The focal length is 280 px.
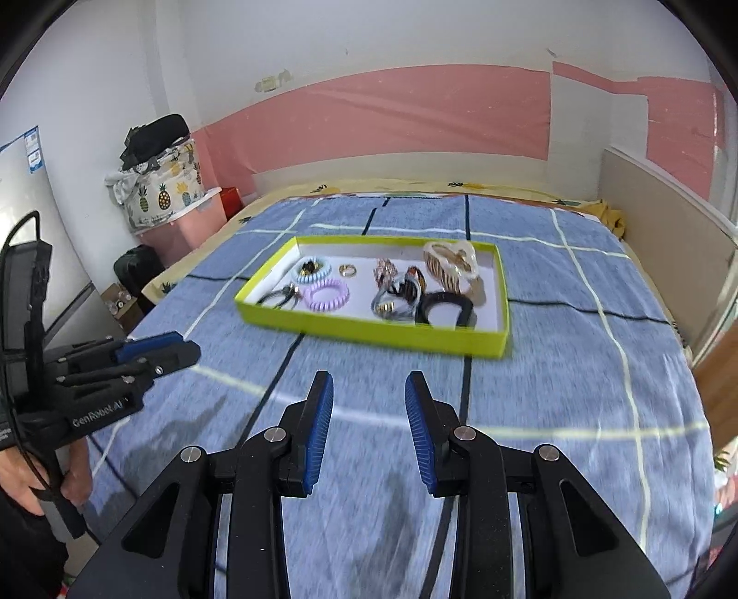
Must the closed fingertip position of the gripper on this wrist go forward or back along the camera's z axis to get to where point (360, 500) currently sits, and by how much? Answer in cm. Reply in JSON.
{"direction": "forward", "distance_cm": 2.8}

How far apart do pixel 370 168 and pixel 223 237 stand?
834mm

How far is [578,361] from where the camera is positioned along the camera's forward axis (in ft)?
0.681

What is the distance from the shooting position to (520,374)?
213mm

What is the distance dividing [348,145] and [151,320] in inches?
53.30

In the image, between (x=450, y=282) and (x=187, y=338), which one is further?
(x=187, y=338)

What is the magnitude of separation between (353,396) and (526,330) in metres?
0.176

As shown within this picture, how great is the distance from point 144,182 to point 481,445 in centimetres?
157.1

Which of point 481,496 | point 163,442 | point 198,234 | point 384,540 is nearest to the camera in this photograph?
point 481,496

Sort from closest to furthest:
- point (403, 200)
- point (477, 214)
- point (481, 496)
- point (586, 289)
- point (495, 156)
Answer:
1. point (481, 496)
2. point (586, 289)
3. point (477, 214)
4. point (403, 200)
5. point (495, 156)

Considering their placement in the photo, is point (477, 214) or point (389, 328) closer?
point (389, 328)

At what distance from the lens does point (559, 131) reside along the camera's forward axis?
2.938 ft

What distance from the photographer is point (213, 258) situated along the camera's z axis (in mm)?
463

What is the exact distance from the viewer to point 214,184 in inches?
67.04

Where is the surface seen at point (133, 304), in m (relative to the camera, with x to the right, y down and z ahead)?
(-1.294, -0.027, 1.176)

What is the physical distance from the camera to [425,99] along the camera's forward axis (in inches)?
41.59

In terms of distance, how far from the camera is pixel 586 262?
32.0cm

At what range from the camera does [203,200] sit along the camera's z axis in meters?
1.250

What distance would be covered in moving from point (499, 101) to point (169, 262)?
190.3 centimetres

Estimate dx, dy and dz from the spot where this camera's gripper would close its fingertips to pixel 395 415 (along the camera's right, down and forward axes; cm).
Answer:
(2.0, 4.5, 7.6)

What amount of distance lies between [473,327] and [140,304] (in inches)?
65.69

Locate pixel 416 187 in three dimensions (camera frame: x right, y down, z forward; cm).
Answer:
(24.4, -60.5, 131.0)

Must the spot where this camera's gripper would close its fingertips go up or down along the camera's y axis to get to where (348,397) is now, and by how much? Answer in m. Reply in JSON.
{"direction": "down", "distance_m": 0.035}

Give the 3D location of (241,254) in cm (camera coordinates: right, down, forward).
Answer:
(-21.8, -9.6, 45.3)

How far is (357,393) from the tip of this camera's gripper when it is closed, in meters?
0.101

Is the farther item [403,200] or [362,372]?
[403,200]

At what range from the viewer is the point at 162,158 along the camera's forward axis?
0.970m
